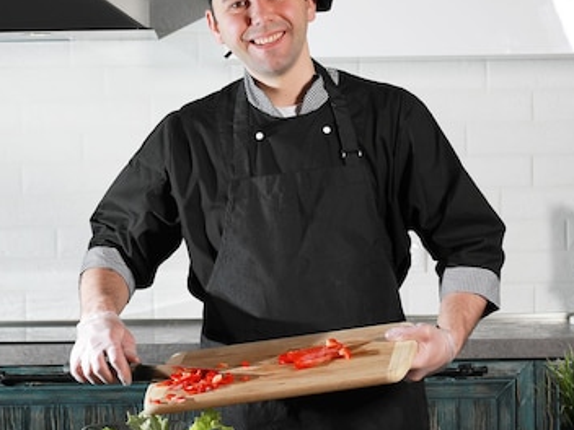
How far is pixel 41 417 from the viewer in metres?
4.64

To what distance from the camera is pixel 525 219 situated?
5.35 metres

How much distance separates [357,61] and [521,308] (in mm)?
976

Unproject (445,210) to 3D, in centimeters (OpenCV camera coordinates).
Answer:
(34, -1, 346)

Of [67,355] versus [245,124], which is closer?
[245,124]

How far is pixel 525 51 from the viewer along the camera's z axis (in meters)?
4.89

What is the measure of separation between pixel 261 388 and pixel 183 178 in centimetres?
70

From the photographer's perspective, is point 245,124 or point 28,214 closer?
point 245,124

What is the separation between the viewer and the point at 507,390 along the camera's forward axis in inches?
184

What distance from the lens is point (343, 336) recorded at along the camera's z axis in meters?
3.28

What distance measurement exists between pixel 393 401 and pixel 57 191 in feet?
7.43

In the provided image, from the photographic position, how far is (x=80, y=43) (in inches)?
209

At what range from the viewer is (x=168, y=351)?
4.59m

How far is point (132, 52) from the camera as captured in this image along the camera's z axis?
17.4ft

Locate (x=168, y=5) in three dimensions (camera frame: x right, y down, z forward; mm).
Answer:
(-386, -684, 5267)

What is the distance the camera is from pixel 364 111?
3531 mm

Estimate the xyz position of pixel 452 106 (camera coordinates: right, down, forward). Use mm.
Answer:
(542, -355, 5326)

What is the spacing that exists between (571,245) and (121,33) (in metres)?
1.63

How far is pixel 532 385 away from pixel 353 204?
1410 millimetres

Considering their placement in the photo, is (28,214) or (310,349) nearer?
(310,349)

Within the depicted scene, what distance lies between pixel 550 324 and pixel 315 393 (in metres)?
2.24
